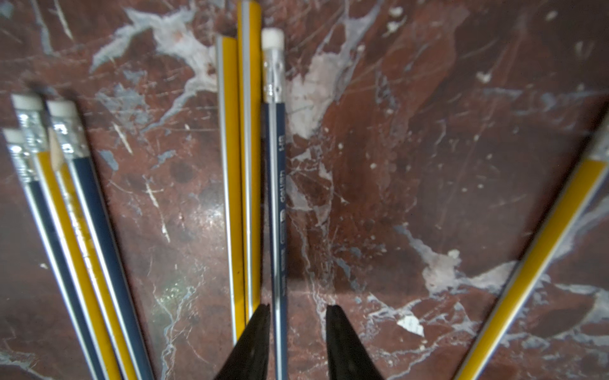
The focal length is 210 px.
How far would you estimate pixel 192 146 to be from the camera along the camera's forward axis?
3.35 inches

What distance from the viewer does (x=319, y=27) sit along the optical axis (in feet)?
0.225

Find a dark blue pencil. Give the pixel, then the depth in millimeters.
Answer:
(279, 214), 86 millimeters

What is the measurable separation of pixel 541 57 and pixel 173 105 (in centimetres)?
12.4

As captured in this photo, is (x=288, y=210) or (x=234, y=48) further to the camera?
(x=288, y=210)

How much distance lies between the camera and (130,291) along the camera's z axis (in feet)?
0.381

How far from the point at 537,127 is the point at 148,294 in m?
0.185

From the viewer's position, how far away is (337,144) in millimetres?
81

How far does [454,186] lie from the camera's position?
3.30 inches

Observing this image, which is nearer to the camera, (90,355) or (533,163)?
(533,163)

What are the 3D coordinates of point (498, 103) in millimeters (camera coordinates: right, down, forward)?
(69, -28, 73)

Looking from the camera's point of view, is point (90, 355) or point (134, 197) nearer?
point (134, 197)

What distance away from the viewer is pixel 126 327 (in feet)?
0.384

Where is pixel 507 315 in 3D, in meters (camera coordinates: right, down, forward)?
(0.096, 0.053, 0.098)

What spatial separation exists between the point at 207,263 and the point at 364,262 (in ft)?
0.248

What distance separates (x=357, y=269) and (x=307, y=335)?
0.163ft

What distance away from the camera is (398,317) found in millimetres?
110

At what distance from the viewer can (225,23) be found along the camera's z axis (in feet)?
0.229
